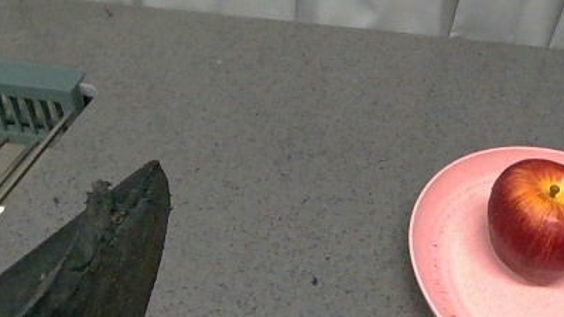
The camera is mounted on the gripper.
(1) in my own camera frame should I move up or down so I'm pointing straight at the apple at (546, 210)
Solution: down
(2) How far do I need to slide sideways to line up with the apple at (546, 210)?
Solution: 0.124 metres to the right
